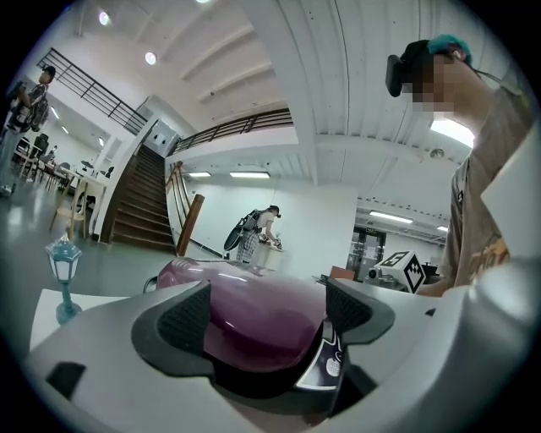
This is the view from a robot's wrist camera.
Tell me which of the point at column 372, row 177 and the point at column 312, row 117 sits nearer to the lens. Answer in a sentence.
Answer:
Between the point at column 372, row 177 and the point at column 312, row 117, the one that comes first in depth is the point at column 312, row 117.
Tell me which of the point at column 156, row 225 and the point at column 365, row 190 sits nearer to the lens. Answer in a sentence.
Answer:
Between the point at column 156, row 225 and the point at column 365, row 190, the one that comes first in depth is the point at column 156, row 225.
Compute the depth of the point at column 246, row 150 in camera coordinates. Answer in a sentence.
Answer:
Relative to the camera, the point at column 246, row 150 sits at a depth of 2.30 m.
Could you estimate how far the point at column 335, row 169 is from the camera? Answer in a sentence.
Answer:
The z-distance from the camera to the point at column 335, row 169 is 2.35 m.
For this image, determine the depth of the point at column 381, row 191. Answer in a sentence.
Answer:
In this image, the depth of the point at column 381, row 191 is roughly 2.35 m.
